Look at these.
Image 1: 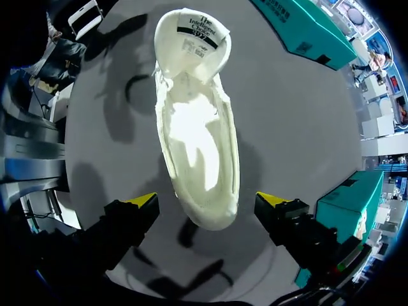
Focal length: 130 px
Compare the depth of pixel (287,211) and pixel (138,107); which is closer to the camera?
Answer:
pixel (287,211)
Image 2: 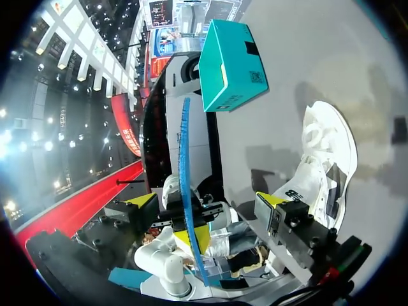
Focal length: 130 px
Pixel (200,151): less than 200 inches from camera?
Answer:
Yep.
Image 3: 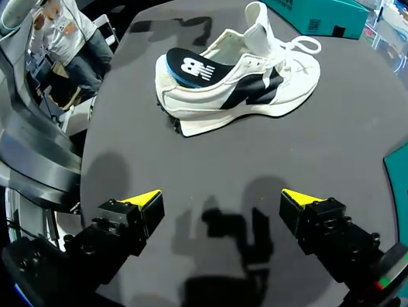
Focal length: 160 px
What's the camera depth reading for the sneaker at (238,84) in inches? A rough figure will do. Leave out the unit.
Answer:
7
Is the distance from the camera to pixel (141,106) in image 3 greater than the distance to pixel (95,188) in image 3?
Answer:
Yep.
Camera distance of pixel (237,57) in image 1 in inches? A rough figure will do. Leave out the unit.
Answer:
9
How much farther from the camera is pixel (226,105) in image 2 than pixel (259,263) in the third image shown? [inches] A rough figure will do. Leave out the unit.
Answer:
15
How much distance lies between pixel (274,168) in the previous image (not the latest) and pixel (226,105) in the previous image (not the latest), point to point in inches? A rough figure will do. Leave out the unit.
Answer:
13
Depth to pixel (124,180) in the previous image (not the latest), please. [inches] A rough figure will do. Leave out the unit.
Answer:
200
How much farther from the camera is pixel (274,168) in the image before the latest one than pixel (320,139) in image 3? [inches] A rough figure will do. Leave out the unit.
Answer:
7
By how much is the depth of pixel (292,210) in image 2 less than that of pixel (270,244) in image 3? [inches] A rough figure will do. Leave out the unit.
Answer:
5
